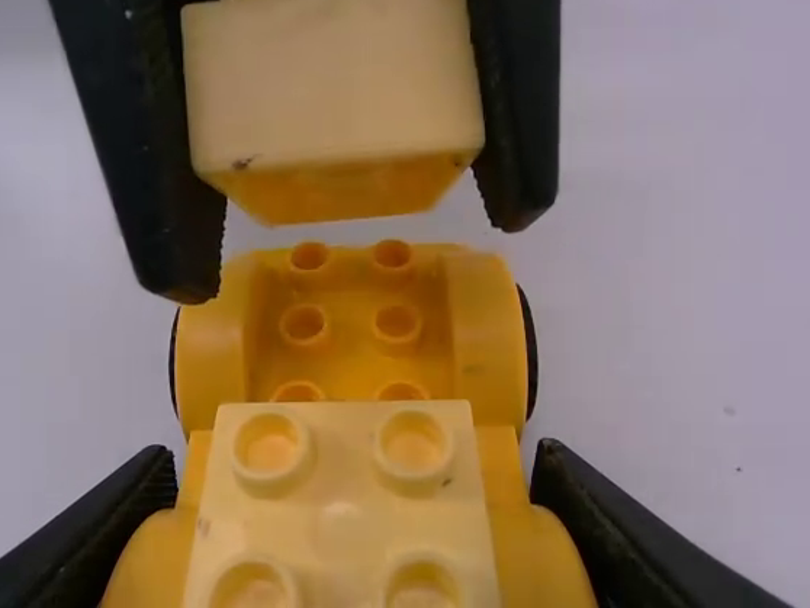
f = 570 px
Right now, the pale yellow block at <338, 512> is 3 centimetres from the gripper tips.
